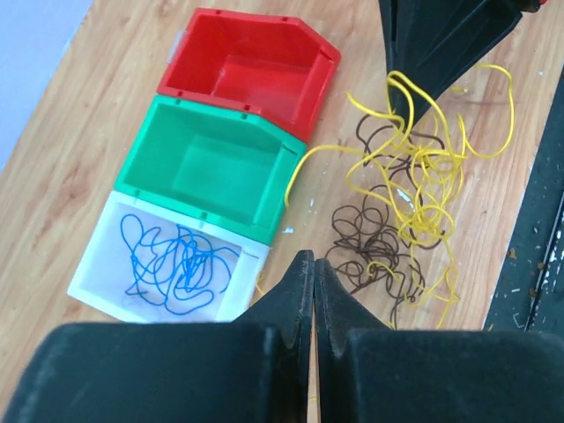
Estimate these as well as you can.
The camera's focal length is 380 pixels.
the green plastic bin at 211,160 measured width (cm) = 12.0
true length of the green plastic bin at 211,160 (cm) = 17.8
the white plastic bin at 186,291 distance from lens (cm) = 44.5
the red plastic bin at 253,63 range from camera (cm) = 50.9
